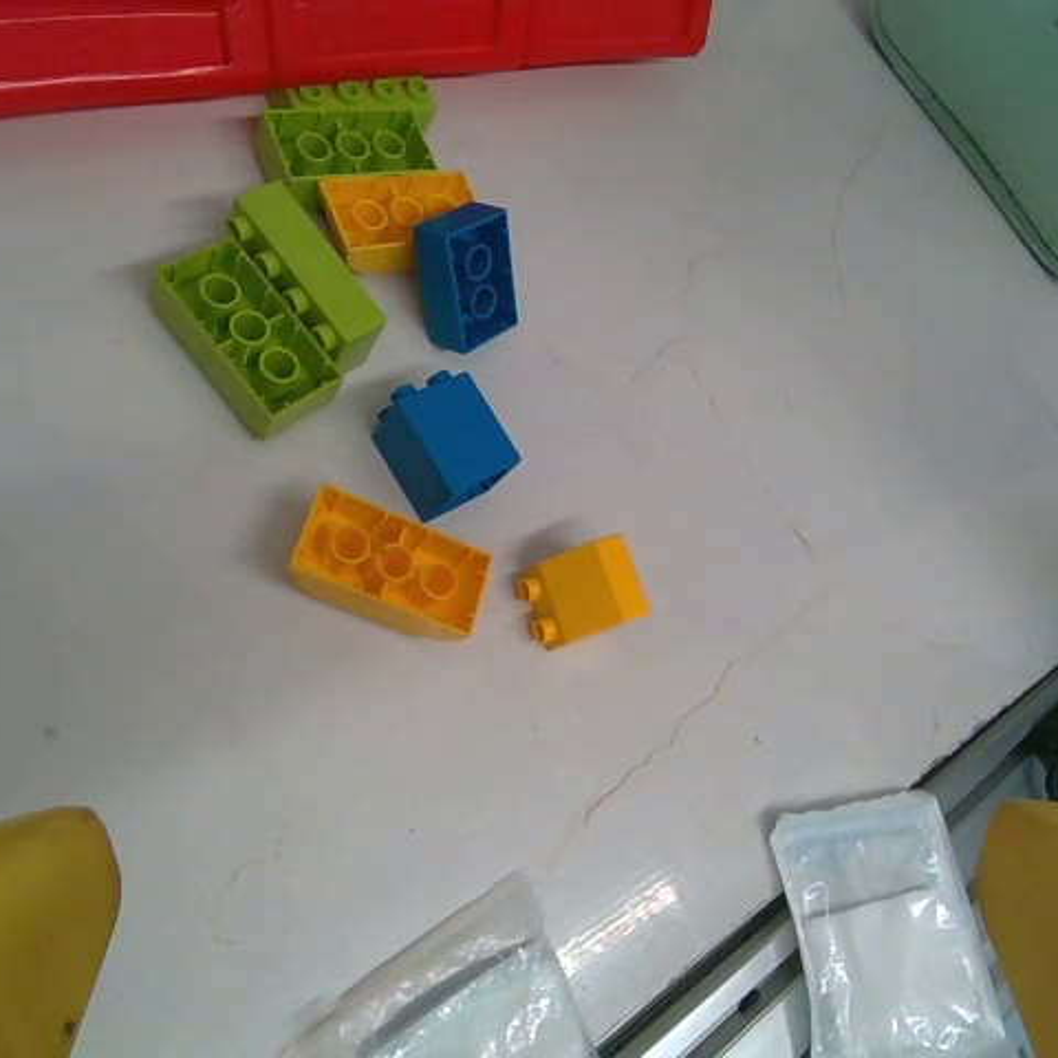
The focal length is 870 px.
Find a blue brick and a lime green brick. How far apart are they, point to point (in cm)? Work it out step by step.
Blue brick: pixel (444, 441), depth: about 29.6 cm
Lime green brick: pixel (272, 225), depth: about 29.4 cm
Difference across the image: about 9.4 cm
Depth difference = 29.6 - 29.4 = 0.2 cm
Distance = sqrt(difference across the image^2 + depth difference^2) = sqrt(9.4^2 + 0.2^2) = 9.4 cm
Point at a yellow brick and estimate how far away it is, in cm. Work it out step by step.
Location: (585, 589)
Edges: (533, 610), (636, 572)
Size in pixels = sqrt((636 - 533)^2 + (610 - 572)^2) = 110 px
Actual size: about 4.1 cm
Depth = focal length * actual size / size in pixels = 870 * 4.1 / 110 = 32.4 cm
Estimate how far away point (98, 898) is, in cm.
9.1
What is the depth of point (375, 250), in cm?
32.3
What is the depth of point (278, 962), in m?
0.25
